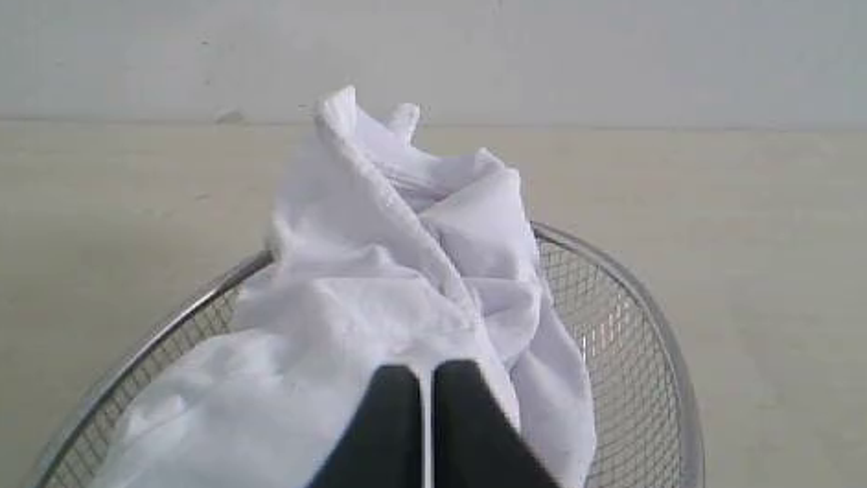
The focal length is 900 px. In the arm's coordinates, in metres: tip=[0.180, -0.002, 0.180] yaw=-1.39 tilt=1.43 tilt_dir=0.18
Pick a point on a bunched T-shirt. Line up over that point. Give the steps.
Bunched T-shirt: at (378, 297)
Going straight down, the gripper lands: below the picture
Gap right in the picture ≈ -0.017 m
Gap up in the picture ≈ 0.208 m
Picture right, in the arm's axes = (cos(yaw), sin(yaw)) = (cos(-1.39), sin(-1.39)) = (0.180, -0.984)
Picture up, in the arm's axes = (-sin(yaw), cos(yaw)) = (0.984, 0.180)
Move = gap right × picture right + gap up × picture up = -0.017 × (0.180, -0.984) + 0.208 × (0.984, 0.180) = (0.202, 0.054) m
Goal = tip + move = (0.180, -0.002) + (0.202, 0.054) = (0.382, 0.052) m
Distance to move = √(0.202² + 0.054²) = 0.209 m
Lined up to begin with (within 0.02 m)? 0.209 ≥ 0.02, so no
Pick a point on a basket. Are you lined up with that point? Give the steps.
Basket: at (643, 352)
Going straight down, the gripper lands: below the picture
Gap right in the picture ≈ 0.109 m
Gap up in the picture ≈ 0.262 m
Picture right, in the arm's axes = (cos(yaw), sin(yaw)) = (cos(-1.39), sin(-1.39)) = (0.180, -0.984)
Picture up, in the arm's axes = (-sin(yaw), cos(yaw)) = (0.984, 0.180)
Move = gap right × picture right + gap up × picture up = 0.109 × (0.180, -0.984) + 0.262 × (0.984, 0.180) = (0.277, -0.060) m
Goal = tip + move = (0.180, -0.002) + (0.277, -0.060) = (0.457, -0.062) m
Distance to move = √(0.277² + (-0.060)²) = 0.283 m
Lined up (within 0.02 m)? 0.283 ≥ 0.02, so no
